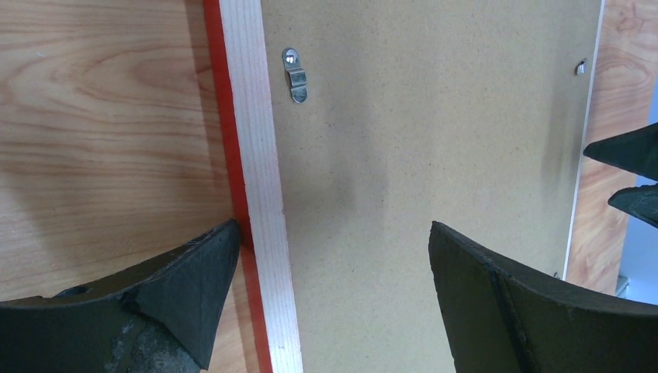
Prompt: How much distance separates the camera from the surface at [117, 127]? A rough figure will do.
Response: 121 mm

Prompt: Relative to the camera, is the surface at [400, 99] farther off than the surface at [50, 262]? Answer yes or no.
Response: yes

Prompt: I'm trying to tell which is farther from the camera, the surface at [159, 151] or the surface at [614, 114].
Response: the surface at [614, 114]

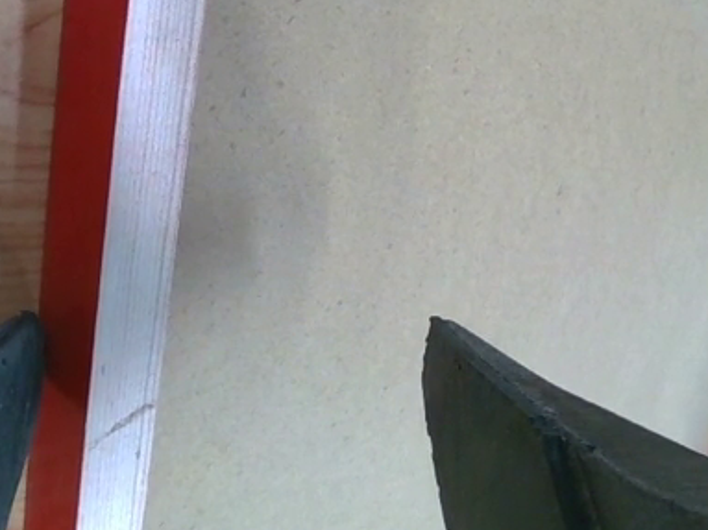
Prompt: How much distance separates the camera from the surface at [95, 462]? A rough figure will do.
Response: 146 mm

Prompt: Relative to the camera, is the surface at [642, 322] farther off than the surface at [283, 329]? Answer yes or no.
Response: yes

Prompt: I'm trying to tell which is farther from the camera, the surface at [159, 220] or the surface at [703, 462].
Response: the surface at [159, 220]

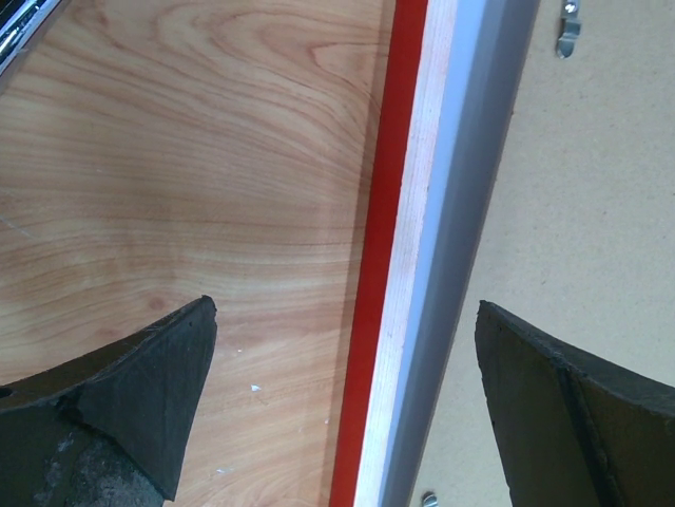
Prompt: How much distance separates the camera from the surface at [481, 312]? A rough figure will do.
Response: 142 mm

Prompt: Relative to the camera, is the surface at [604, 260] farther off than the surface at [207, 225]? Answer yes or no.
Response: yes

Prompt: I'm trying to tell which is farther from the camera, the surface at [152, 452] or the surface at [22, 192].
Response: the surface at [22, 192]

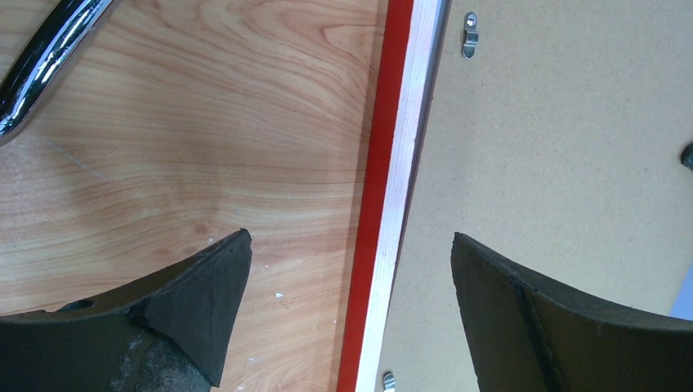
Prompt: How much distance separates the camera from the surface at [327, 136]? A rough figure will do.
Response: 185 mm

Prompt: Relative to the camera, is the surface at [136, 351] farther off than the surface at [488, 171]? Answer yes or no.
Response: no

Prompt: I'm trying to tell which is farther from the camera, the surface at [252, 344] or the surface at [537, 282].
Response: the surface at [252, 344]

